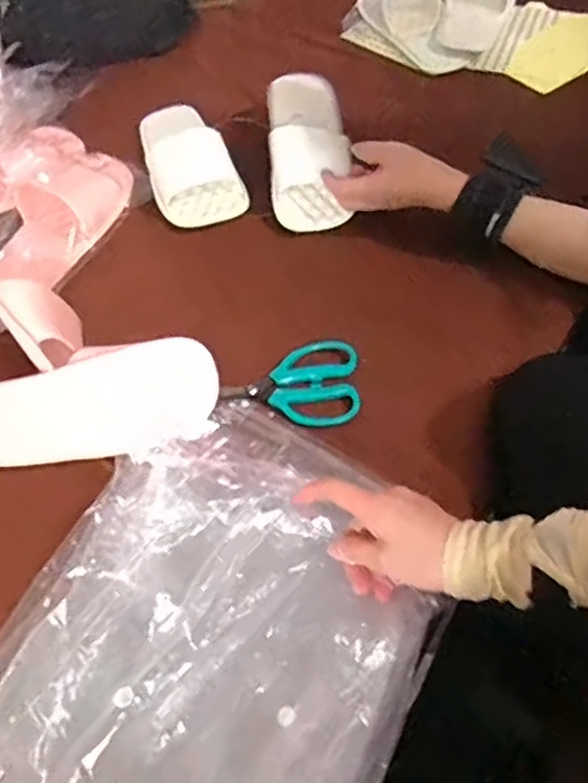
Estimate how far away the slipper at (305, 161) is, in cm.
78.0
